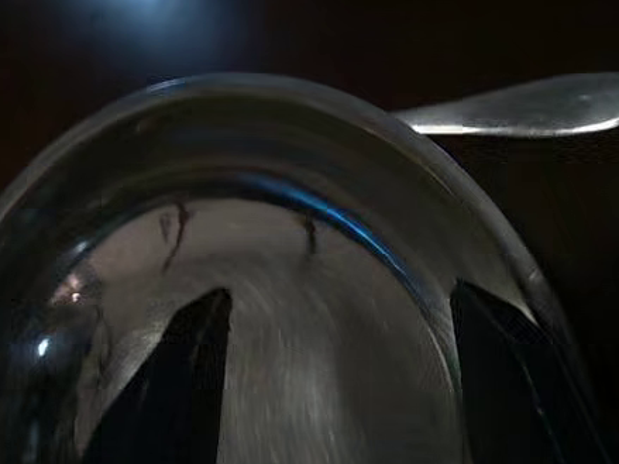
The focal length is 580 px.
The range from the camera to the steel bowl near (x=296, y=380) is 14 cm.
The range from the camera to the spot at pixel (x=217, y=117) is 15 cm.
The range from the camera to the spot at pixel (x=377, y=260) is 14 cm.
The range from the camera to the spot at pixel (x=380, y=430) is 13 cm.
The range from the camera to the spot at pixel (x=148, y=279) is 16 cm.
